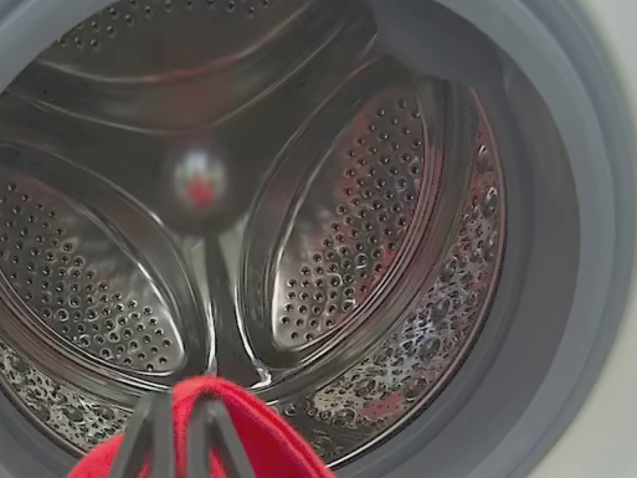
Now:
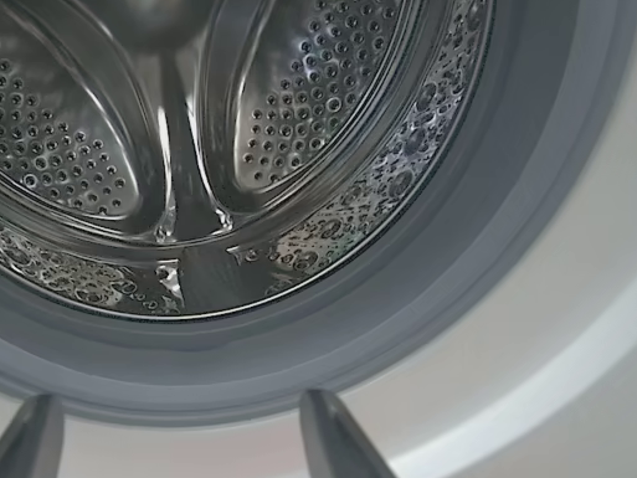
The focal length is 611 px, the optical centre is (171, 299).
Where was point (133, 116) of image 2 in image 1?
[178, 284]
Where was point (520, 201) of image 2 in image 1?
[545, 406]
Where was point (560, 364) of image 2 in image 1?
out of view
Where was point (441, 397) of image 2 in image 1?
out of view
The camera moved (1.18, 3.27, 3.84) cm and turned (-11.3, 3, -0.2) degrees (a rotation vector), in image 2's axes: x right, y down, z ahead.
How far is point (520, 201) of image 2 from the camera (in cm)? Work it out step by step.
Same point in image 1: (545, 406)
Lens distortion: small
With the camera's turn undone = (545, 406) rotated by (11.3, -3, 0.2) degrees = (497, 284)
Shift in y = 284 − 201 = 83 px
Pixels from centre = 284 − 299 = -15 px
Depth = (focal length × move down − pixels from centre × move ahead) ÷ shift = (611 × 3.27 − (-15) × 3.84) ÷ 83 = (1997.97 − (-57.6)) ÷ 83 = 2055.57 ÷ 83 = 24.8 cm
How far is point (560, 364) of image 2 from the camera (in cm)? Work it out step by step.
Same point in image 1: out of view, so can't triangulate
Estimated depth ≈ 29.1 cm
